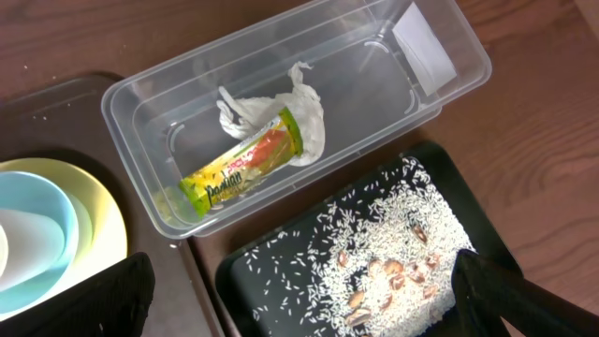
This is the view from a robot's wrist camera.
> The black tray at <238, 288> within 36 cm of the fingers' ends? Yes or no?
Yes
> Gripper pointing at the white tissue at <256, 109> with under 2 cm of offset from its axis? Yes or no?
No
> Distance from the end of the fingers to the yellow plate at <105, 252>, please.
28.0 cm
> Is the white tissue at <256, 109> beyond where the jaws end up after a 60 cm advance along their pointing direction? Yes or no?
No
> Camera view: the light blue bowl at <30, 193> left or right of the gripper?
Left
> how far forward along the gripper's axis is the green-and-orange snack wrapper relative to the finger tips
20.6 cm
> Tell me if the green-and-orange snack wrapper is further right than the fingers. Yes or no?
No
